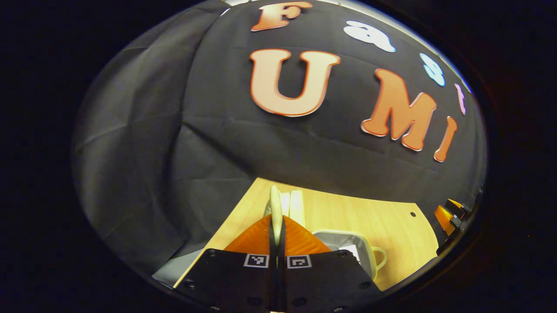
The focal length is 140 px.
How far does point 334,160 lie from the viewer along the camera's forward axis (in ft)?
1.993

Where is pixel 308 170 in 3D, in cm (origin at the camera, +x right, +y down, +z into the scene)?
(15.1, 6.3, 67.2)

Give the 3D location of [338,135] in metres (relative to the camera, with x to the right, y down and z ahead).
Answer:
(0.260, -0.116, 0.545)

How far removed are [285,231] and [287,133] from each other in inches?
21.14

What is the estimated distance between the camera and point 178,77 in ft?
1.457

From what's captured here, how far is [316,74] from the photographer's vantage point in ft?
1.392

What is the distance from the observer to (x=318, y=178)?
678 millimetres

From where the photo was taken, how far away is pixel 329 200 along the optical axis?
0.672 metres

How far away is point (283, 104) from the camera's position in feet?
1.703

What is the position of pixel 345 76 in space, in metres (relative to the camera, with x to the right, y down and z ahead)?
(0.263, -0.367, 0.403)

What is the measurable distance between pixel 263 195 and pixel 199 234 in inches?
26.60

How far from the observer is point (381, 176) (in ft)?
1.879

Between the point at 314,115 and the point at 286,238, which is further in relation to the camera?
the point at 314,115

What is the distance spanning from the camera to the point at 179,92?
1.652 feet

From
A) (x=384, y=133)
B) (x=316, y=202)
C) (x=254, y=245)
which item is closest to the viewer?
(x=254, y=245)

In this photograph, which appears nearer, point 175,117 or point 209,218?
point 175,117

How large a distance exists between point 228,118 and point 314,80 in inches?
16.92

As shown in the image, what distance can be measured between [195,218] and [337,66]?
1.235 meters

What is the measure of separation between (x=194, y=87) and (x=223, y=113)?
24.7 centimetres

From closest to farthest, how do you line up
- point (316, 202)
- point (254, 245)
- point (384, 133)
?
1. point (254, 245)
2. point (384, 133)
3. point (316, 202)

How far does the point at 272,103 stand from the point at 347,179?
1.767 ft

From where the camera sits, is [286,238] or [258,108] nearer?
[286,238]

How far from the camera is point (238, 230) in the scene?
0.433 meters
